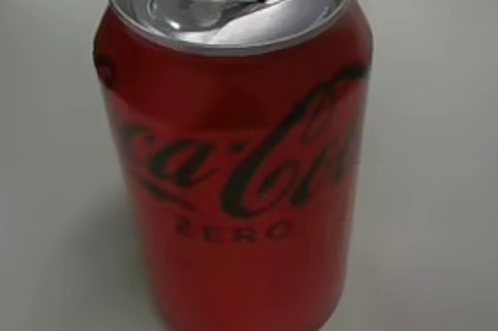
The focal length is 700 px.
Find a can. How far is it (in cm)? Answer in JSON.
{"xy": [234, 91], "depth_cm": 14.4}
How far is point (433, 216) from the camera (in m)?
0.27
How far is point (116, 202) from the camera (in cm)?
27.0
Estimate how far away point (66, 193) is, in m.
0.27
